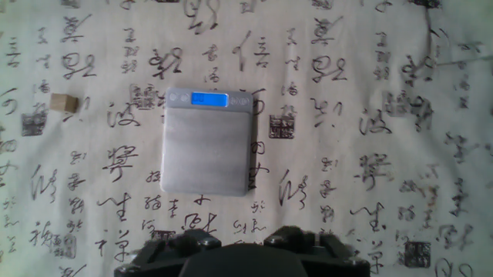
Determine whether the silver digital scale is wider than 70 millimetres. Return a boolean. true
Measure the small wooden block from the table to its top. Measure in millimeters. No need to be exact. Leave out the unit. 18
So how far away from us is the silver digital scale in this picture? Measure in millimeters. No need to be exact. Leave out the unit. 409
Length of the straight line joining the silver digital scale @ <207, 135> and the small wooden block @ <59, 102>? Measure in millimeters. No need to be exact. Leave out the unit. 174
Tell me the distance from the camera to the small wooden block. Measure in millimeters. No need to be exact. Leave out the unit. 405
